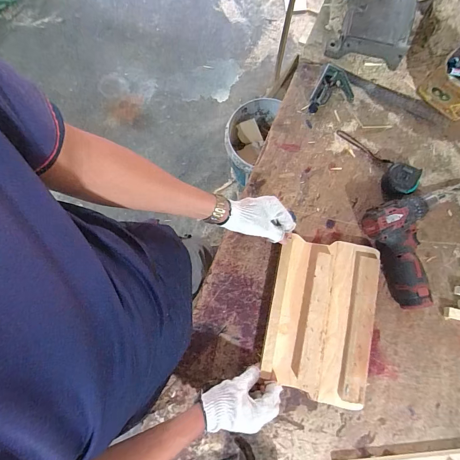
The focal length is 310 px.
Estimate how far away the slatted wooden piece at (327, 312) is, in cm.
56.4
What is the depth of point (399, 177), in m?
0.60
